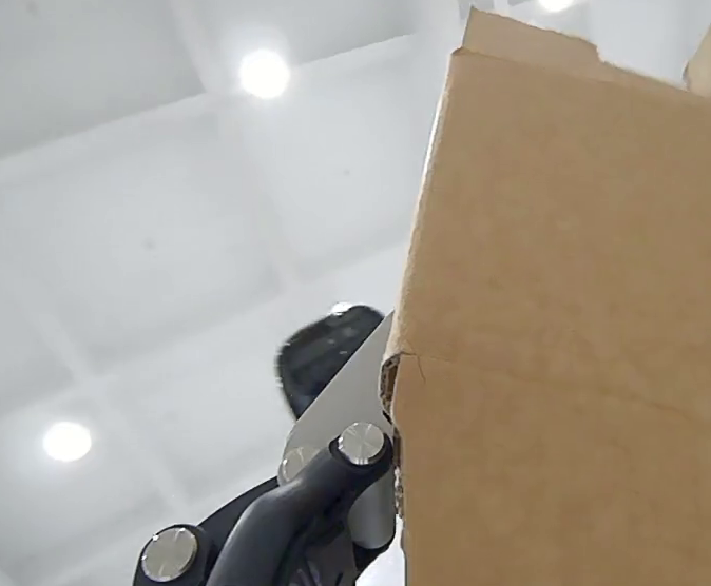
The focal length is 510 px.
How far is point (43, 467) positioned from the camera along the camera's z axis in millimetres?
3337

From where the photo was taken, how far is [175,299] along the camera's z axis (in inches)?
123.76

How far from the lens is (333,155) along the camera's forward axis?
3.13 meters

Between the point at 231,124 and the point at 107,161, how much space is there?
629 mm

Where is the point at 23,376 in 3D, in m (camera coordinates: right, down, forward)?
(-1.846, 0.480, 3.042)

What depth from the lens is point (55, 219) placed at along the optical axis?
275.6 cm

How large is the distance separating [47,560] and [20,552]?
0.588 feet

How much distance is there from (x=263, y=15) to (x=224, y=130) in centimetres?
63.4

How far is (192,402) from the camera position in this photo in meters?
3.45

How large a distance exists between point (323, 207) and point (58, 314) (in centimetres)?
153.4

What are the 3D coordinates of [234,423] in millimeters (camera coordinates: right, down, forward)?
(-860, 916, 3606)

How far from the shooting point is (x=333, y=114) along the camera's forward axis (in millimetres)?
3031

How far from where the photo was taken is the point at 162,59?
2.64 metres

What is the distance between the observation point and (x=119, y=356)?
3177mm

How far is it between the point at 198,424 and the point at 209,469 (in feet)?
1.30

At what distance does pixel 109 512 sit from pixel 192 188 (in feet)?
7.54

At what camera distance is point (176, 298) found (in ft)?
10.29

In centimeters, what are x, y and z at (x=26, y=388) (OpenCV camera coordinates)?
(-184.9, 55.0, 307.2)
